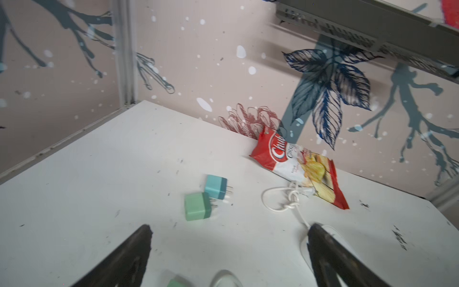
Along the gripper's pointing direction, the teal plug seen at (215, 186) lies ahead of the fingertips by twenty centimetres.
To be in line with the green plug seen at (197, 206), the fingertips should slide five centimetres to the left.
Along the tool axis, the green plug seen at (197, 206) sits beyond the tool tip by fifteen centimetres.
